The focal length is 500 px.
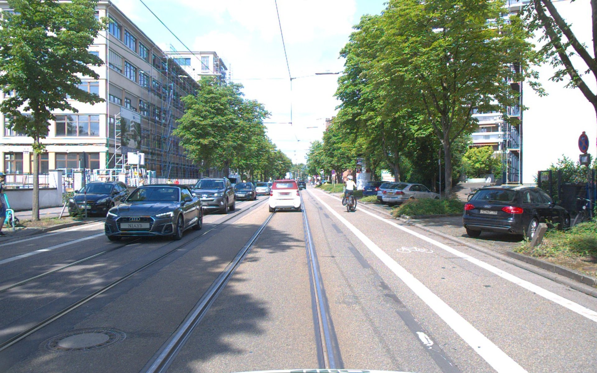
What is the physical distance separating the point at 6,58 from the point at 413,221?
1483cm

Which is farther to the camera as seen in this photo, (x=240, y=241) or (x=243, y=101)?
(x=243, y=101)

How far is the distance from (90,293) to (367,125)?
36.5 metres

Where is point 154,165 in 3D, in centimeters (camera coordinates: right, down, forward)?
(-2314, -262, 7786)

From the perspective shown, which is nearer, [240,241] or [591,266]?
[591,266]

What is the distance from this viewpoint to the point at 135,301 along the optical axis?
6.43 metres

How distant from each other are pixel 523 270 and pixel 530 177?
24.2m

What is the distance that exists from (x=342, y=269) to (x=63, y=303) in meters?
4.38

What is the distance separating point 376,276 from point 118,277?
417 centimetres

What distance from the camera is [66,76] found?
62.6ft

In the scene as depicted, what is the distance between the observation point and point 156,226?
1240 cm

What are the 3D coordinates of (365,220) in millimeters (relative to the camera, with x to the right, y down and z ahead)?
(2415, 1386, 19623)

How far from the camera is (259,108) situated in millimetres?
62042

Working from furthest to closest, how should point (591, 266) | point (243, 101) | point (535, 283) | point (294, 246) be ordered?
point (243, 101) > point (294, 246) > point (591, 266) > point (535, 283)

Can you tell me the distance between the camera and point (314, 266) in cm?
930

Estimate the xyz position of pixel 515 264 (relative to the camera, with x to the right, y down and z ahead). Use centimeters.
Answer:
(407, 149, 965)

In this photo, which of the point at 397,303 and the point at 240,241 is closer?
the point at 397,303

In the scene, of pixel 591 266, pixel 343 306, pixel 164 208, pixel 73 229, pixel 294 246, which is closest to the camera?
pixel 343 306

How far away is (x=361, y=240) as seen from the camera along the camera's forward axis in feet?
42.8

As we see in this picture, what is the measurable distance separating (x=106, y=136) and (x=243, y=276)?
54977 millimetres

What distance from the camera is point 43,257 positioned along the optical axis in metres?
10.2

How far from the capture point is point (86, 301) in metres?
6.59

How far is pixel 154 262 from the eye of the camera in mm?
9788
